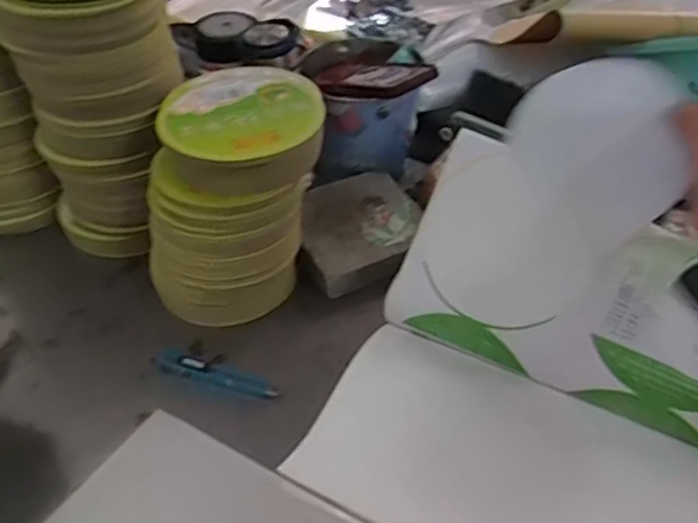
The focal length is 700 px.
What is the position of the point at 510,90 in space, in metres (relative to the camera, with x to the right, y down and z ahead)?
(0.210, -0.222, 0.909)

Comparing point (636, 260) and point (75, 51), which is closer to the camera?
point (636, 260)

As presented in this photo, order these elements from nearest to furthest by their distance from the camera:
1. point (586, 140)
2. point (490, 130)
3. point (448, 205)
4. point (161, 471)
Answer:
point (161, 471)
point (448, 205)
point (586, 140)
point (490, 130)

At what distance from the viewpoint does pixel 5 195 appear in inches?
30.62

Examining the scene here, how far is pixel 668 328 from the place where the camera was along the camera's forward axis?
57.2 cm

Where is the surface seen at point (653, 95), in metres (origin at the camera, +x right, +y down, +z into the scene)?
(0.265, -0.145, 0.609)

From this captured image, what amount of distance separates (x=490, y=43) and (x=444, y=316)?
475 mm

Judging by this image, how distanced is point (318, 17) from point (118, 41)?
586 millimetres

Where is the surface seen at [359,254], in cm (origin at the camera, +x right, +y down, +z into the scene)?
(1.1, -0.7, 72.7)

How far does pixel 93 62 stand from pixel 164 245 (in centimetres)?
18.3

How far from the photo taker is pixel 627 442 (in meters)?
0.58

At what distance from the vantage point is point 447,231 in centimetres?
62.8

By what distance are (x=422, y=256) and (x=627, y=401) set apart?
0.21 meters

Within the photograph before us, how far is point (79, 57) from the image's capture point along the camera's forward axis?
654 mm

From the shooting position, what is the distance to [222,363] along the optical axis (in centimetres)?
65.7

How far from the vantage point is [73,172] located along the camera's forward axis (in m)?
0.74

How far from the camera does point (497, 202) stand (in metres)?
0.60

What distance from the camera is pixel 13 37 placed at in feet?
2.12

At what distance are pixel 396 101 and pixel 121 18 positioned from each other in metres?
0.30

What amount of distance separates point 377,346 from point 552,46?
51.7 cm

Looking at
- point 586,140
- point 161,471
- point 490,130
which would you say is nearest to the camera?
point 161,471

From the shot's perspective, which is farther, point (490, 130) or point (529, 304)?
point (490, 130)
